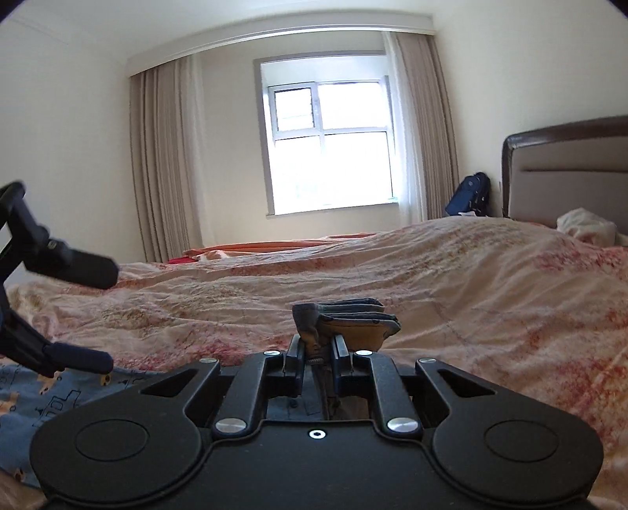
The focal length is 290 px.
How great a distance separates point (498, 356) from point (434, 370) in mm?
176

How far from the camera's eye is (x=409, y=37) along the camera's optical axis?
2.16 metres

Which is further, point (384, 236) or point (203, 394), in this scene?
point (384, 236)

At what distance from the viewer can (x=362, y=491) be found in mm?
39

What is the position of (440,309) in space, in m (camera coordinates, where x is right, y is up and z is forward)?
(0.144, -0.046, 0.324)

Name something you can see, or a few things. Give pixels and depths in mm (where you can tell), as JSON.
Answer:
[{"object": "brown-framed padded headboard", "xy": [568, 172]}, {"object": "curtained window", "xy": [329, 149]}, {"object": "blue cloth", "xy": [39, 396]}, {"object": "pants", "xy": [349, 317]}, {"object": "dark blue backpack", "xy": [471, 193], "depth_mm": 2054}, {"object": "white cloth", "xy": [585, 225]}]

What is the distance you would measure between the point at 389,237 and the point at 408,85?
8.024ft

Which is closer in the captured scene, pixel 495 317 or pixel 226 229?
pixel 495 317

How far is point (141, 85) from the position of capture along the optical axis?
7.147 feet

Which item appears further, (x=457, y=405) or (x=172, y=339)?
(x=172, y=339)

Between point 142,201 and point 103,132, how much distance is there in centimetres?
83.2

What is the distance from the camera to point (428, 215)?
2.58m

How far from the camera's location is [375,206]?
2.75 m

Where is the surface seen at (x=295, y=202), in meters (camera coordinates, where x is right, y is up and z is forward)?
(-0.249, 0.770, 3.228)

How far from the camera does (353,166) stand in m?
3.31

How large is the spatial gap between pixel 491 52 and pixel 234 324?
2372mm

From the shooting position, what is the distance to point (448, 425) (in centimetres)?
5.3

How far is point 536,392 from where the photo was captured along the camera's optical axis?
0.15 metres
